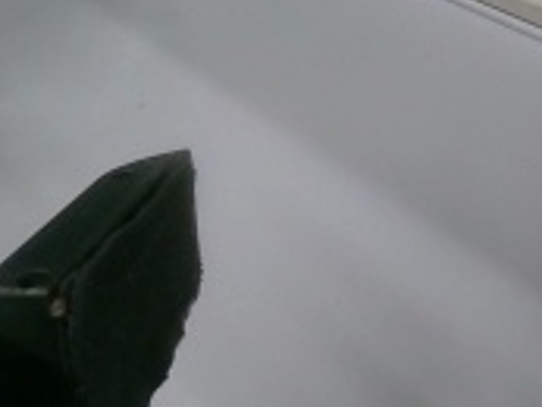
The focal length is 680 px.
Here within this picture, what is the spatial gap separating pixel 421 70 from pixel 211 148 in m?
0.080

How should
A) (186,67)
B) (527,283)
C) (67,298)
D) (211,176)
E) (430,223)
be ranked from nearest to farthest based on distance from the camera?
(67,298)
(527,283)
(430,223)
(211,176)
(186,67)

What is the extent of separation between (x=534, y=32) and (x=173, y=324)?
0.193 metres

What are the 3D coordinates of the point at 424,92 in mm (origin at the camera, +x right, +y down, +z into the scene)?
(54, -39, 233)

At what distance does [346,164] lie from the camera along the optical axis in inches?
8.83

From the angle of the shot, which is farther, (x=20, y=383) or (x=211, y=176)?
(x=211, y=176)

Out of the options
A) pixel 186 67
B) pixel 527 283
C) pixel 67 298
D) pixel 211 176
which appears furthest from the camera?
pixel 186 67

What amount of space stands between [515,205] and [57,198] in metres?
0.157

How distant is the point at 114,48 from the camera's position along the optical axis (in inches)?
11.66

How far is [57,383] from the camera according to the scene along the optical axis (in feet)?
0.231

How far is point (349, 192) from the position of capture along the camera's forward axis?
218 mm

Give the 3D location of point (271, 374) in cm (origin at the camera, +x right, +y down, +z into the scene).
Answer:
(0.1, 4.6, 19.1)

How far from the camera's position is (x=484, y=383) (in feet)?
0.558

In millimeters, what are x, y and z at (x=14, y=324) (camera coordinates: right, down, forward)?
(-23, 11, 69)

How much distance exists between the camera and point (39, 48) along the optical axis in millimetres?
311

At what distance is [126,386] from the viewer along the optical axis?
0.256 ft

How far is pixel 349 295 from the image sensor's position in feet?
0.645

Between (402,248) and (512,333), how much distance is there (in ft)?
0.134

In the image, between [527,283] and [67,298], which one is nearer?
[67,298]

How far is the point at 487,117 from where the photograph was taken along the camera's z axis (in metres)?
0.218

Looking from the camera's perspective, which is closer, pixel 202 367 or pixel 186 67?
pixel 202 367

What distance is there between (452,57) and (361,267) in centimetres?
8.9
